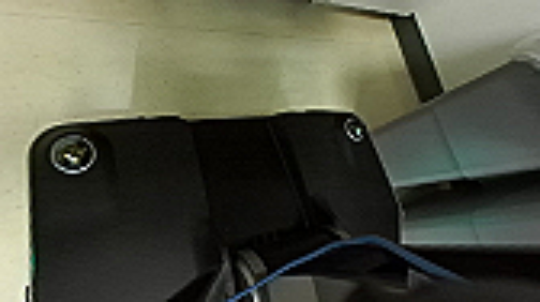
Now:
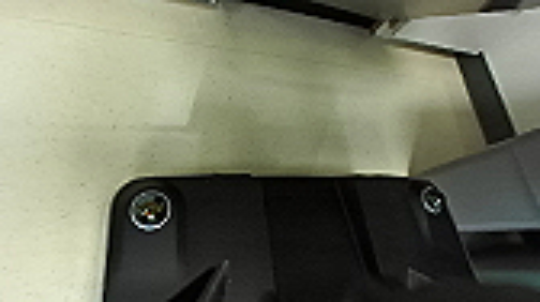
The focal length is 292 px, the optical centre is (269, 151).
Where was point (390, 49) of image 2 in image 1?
[329, 15]
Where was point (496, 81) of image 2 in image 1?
[426, 42]
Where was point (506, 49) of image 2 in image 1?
[432, 9]
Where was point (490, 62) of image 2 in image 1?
[420, 23]
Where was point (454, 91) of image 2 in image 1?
[390, 53]
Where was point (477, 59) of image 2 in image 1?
[408, 20]
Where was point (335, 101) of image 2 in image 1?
[277, 71]
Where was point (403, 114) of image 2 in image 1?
[344, 79]
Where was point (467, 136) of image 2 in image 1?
[404, 95]
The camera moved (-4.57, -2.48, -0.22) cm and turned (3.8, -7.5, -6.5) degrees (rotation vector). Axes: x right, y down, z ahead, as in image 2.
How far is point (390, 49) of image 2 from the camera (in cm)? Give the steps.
In image 1: (329, 15)
Lens distortion: small
Without the rotation = (329, 15) rotated by (-3.8, 7.5, 6.5) degrees = (382, 43)
Disparity in x = 382 − 390 = -8 px, too small to triangulate
Depth ≈ 122.1 cm
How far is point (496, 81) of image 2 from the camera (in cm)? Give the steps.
In image 1: (426, 42)
Lens distortion: small
Without the rotation = (426, 42) rotated by (-3.8, 7.5, 6.5) degrees = (487, 77)
Disparity in x = 487 − 496 = -9 px, too small to triangulate
Depth ≈ 123.2 cm
